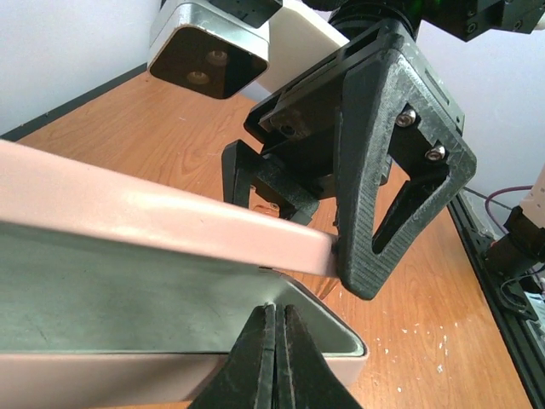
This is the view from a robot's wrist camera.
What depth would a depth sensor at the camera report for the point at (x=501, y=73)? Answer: Approximately 68.0cm
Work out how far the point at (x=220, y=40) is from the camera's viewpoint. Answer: Approximately 12.5cm
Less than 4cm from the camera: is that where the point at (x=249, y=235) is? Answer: No
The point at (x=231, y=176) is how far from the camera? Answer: Approximately 17.7cm
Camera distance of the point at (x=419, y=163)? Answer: Approximately 13.3cm
